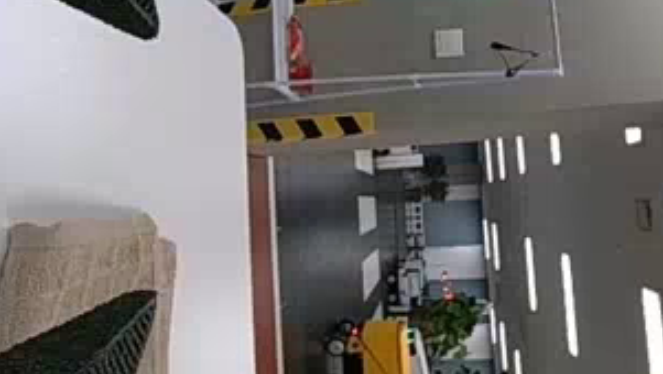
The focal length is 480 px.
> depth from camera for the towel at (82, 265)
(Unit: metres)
approx. 0.31m
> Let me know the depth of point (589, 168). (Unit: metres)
approx. 5.00m
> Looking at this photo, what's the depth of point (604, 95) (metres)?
approx. 1.95m
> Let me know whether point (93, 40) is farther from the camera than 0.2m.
yes
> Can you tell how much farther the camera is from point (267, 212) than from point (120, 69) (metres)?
approx. 2.77m
